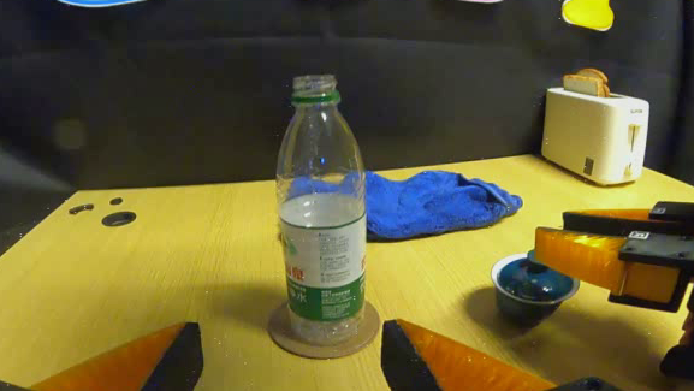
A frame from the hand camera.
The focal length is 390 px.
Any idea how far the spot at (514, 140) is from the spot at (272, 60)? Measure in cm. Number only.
50.7
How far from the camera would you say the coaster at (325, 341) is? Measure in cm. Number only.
28.0
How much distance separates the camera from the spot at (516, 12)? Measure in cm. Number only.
56.7
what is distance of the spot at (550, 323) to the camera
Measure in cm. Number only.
29.8
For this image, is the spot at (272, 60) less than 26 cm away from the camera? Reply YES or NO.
NO
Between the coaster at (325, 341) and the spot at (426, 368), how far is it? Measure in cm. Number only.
18.1
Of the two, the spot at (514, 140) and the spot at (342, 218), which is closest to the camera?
spot at (342, 218)
